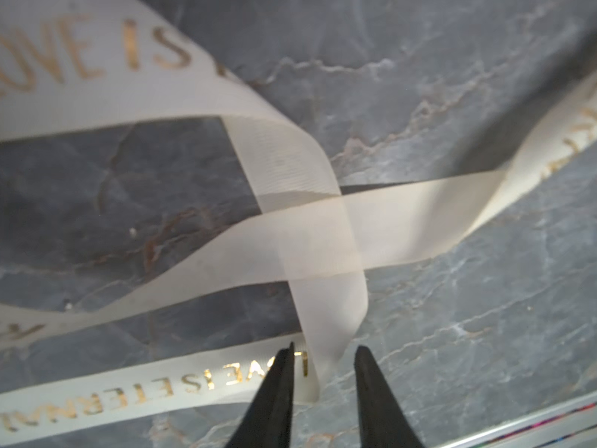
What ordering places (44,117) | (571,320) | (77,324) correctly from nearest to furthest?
1. (44,117)
2. (77,324)
3. (571,320)

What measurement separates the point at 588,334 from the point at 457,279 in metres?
0.10

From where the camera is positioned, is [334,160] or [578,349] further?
[578,349]

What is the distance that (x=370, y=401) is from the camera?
6.8cm

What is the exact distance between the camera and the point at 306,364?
0.341 ft

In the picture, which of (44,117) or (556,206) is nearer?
(44,117)

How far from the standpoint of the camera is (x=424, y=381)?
12.1 cm

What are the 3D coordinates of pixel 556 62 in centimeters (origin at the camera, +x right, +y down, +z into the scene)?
(7.9, -4.6, 7.0)

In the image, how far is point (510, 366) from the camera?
0.12 metres

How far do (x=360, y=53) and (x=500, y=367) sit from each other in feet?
0.51

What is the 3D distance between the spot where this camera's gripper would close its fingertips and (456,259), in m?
0.07

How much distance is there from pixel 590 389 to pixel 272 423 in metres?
0.21

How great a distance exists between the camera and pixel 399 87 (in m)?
0.07

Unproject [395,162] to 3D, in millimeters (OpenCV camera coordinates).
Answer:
(31, -18, 78)

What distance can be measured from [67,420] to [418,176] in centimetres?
15.6

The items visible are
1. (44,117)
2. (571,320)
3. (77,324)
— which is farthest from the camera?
(571,320)

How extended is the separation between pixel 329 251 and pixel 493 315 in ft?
0.29

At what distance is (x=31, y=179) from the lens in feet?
0.24

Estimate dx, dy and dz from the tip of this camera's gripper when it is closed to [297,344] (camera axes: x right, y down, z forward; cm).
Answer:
(-0.7, -0.4, 0.8)

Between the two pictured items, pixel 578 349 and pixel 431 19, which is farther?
pixel 578 349

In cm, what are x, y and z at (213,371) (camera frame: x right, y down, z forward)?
(-3.3, 5.5, 10.4)

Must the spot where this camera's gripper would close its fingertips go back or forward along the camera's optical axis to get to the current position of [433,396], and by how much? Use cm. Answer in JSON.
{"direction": "forward", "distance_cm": 3.2}

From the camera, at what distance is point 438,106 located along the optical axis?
0.238 ft

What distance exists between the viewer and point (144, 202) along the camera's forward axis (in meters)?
0.08

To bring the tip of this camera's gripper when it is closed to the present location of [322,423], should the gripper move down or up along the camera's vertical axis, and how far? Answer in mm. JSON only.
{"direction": "down", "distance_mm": 42}

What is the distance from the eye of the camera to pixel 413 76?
69 mm

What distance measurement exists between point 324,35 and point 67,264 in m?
0.10
